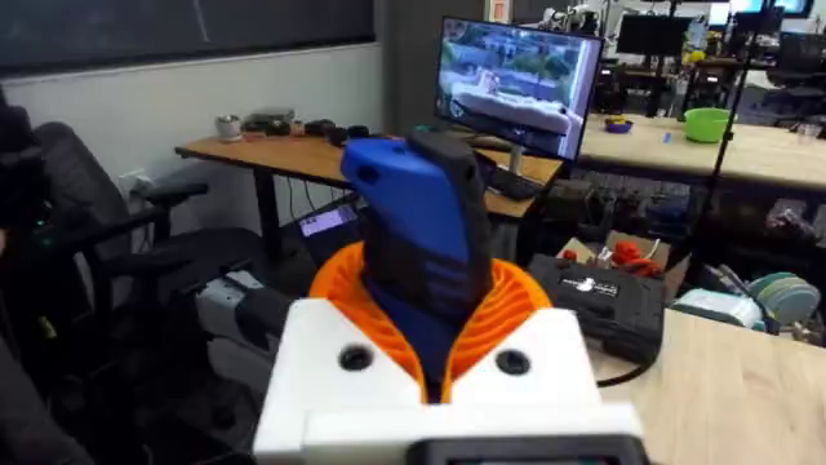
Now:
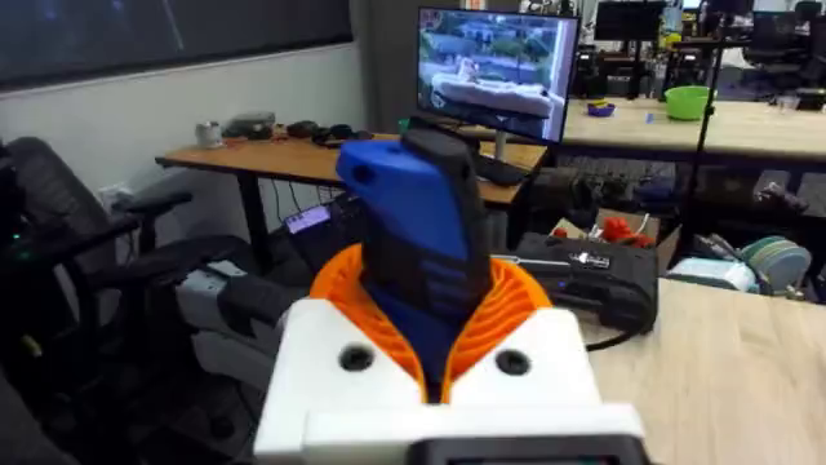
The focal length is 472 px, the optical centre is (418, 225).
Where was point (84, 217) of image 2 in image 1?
[104, 205]
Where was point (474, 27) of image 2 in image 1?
[497, 41]
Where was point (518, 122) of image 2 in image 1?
[534, 137]
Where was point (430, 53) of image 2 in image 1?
[451, 62]
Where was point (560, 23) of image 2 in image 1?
[583, 43]
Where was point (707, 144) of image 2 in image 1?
[724, 168]
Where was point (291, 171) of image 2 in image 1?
[306, 169]
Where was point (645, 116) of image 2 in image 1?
[663, 136]
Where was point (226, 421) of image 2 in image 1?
[228, 413]
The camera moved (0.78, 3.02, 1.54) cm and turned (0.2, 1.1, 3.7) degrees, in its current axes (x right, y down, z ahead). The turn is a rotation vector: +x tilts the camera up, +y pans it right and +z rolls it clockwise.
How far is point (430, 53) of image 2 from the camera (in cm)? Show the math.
Same point in image 1: (451, 62)
Lens distortion: small
Corrected for the turn = (451, 62) rotated by (-0.2, -1.1, -3.7) degrees = (431, 63)
Shift in y = 63 - 53 = 10 px
Pixels from centre = 63 - 225 = -162 px
Depth = (focal length * move down - pixels from centre * move ahead) / shift = (472 * 3.02 - (-162) * 1.54) / 10 = (1425.44 - (-249.48)) / 10 = 1674.92 / 10 = 167.5 cm
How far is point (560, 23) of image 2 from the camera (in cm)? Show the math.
Same point in image 1: (583, 43)
Lens distortion: small
Corrected for the turn = (583, 43) rotated by (-0.2, -1.1, -3.7) degrees = (561, 36)
Shift in y = 36 - 23 = 13 px
Pixels from centre = 36 - 225 = -189 px
Depth = (focal length * move down - pixels from centre * move ahead) / shift = (472 * 3.02 - (-189) * 1.54) / 13 = (1425.44 - (-291.06)) / 13 = 1716.5 / 13 = 132.0 cm
